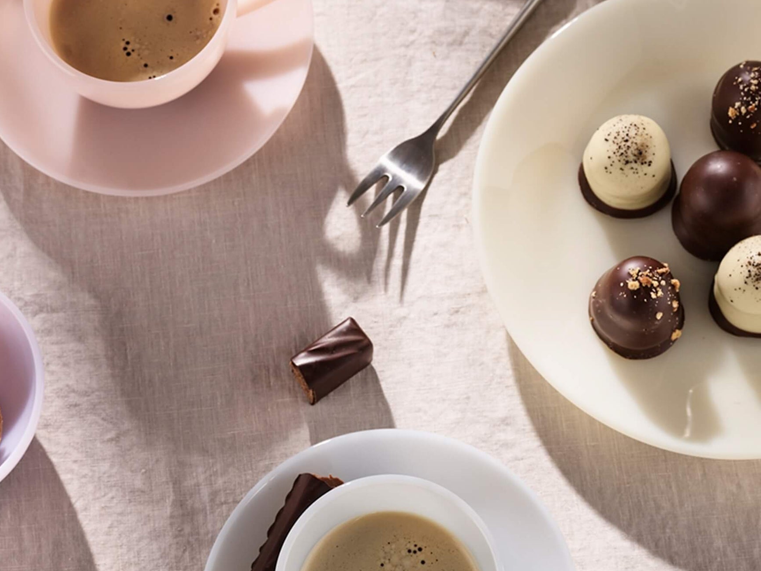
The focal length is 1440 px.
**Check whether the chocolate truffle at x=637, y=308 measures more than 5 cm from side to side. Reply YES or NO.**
NO.

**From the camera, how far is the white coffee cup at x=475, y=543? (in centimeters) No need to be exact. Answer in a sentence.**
Relative to the camera, the white coffee cup at x=475, y=543 sits at a depth of 54 cm.

